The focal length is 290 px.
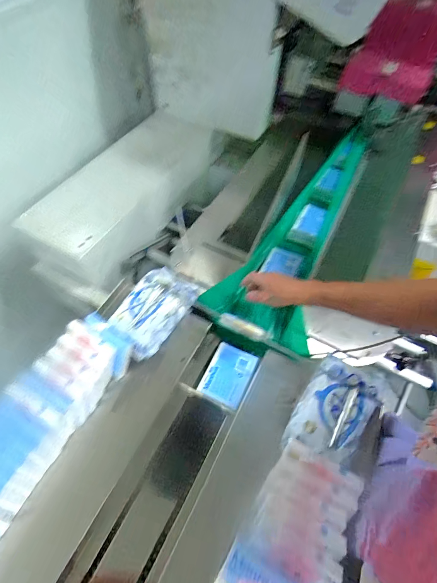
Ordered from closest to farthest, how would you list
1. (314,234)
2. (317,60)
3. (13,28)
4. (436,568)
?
(436,568)
(314,234)
(317,60)
(13,28)

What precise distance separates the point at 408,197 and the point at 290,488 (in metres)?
1.29

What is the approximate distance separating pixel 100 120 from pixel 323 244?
1181mm

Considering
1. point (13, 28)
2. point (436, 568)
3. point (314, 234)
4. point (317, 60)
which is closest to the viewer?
point (436, 568)

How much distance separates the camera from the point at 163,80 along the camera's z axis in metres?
1.18

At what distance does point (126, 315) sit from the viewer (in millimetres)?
602

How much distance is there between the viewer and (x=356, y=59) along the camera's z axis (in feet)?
3.15

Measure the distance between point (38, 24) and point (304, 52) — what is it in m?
0.96

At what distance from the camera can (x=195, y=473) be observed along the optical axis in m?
0.58

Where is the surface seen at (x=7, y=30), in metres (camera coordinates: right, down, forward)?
(-0.777, -0.963, 1.084)

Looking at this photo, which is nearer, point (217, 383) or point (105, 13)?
point (217, 383)

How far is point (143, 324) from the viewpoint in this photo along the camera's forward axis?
59.0 cm

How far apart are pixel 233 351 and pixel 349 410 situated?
0.25 meters

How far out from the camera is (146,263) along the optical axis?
1124mm

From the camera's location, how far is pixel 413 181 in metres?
1.20

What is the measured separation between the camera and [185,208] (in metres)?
1.16

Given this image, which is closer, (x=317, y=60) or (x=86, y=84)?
(x=317, y=60)

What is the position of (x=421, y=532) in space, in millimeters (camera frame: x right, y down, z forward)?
(202, 240, 292)

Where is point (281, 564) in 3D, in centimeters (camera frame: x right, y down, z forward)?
(8.7, 37.6, 40.5)

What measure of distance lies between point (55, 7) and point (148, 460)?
145.7cm

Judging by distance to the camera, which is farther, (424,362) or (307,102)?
(307,102)

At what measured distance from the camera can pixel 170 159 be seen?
1.54m

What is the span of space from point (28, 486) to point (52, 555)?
18.2 centimetres
